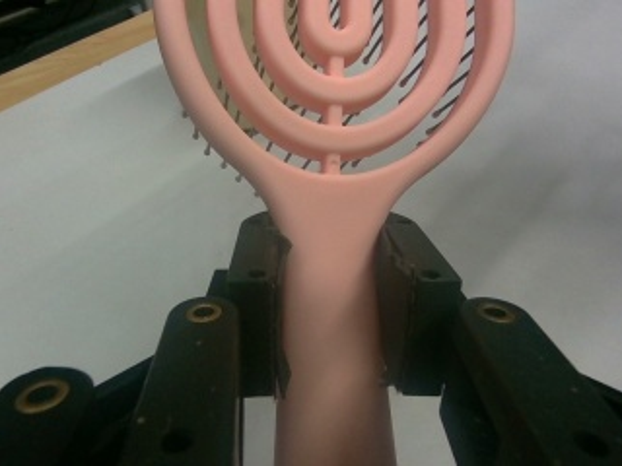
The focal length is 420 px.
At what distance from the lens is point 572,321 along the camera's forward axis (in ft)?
0.69

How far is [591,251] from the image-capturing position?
0.777 ft

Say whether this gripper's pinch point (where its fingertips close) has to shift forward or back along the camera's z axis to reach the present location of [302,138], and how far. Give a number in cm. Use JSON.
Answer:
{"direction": "back", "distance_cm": 3.7}

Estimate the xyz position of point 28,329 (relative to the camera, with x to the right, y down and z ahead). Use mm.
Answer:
(-143, 49, 203)

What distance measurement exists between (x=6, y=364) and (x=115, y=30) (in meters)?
0.38

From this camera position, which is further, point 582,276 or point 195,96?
point 582,276

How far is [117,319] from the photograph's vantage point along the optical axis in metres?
0.21

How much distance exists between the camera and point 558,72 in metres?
0.34

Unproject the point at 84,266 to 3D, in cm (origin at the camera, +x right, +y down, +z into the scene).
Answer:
(-12.6, 1.9, 22.7)

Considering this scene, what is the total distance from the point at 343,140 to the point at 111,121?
286 millimetres

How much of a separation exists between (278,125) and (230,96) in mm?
10

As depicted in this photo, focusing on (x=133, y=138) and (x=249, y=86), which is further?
(x=133, y=138)

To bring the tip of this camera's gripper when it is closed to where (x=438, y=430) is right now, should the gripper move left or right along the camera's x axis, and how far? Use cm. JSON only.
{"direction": "right", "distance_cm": 5.0}

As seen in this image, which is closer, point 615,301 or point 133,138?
point 615,301

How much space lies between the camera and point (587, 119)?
30.8cm

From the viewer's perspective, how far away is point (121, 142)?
29.2cm

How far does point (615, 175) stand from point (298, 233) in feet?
0.91

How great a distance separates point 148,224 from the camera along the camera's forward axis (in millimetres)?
246

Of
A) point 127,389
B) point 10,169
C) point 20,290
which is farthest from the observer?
point 10,169

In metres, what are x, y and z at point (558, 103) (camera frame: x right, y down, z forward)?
(0.181, -0.095, 0.319)

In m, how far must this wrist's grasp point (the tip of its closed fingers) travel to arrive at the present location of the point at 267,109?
0.05

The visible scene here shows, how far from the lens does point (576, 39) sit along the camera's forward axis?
374 mm

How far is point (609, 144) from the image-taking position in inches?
11.46

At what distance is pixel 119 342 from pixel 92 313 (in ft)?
0.08

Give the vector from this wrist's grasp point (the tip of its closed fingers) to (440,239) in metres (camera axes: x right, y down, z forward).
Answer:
(0.069, -0.004, 0.127)

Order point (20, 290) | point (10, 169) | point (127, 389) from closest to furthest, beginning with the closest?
1. point (127, 389)
2. point (20, 290)
3. point (10, 169)

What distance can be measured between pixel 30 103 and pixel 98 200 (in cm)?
13.9
